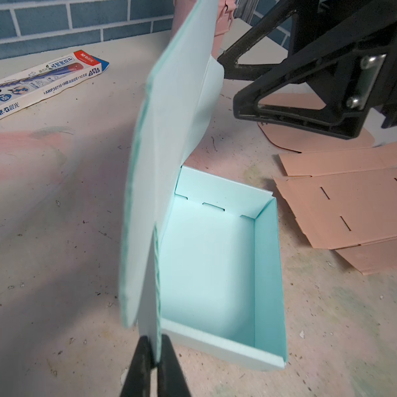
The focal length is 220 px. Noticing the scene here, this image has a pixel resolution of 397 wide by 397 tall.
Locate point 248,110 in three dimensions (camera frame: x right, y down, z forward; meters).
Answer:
(0.032, -0.056, 0.170)

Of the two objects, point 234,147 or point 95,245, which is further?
point 234,147

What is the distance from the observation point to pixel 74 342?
0.160m

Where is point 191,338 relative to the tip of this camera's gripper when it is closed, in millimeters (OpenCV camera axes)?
(15, 35, 66)

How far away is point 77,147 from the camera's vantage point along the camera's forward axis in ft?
0.880

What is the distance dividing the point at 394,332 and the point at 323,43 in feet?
0.897

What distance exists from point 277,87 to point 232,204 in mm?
135

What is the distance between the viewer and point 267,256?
23.5 cm

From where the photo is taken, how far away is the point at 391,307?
0.929 feet

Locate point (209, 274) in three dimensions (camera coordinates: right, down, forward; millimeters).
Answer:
(9, 72, 226)

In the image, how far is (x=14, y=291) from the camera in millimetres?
163

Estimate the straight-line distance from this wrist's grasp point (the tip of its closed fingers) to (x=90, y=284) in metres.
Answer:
0.129

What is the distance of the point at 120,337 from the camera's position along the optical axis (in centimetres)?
17.3

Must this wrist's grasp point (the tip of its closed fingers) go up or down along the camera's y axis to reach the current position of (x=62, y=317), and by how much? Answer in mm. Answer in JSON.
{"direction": "down", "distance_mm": 37}

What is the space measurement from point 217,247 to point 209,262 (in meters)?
0.021

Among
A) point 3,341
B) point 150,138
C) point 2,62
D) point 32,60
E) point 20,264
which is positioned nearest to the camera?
point 150,138

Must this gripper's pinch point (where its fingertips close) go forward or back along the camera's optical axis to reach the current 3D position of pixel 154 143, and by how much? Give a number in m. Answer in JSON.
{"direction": "back", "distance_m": 0.025}

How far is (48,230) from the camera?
0.201 metres

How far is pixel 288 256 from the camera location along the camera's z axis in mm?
277

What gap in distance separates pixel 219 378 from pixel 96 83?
40.2 centimetres

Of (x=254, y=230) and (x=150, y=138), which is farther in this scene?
(x=254, y=230)

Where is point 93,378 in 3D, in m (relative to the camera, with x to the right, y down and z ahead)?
(-0.081, 0.131, 0.152)

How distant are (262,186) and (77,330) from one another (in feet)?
0.897

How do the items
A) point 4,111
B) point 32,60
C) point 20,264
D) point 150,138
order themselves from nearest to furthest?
point 150,138 < point 20,264 < point 4,111 < point 32,60

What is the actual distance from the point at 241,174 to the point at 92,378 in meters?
0.274

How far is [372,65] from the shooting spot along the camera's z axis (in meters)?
0.146

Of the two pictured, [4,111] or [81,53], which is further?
[81,53]
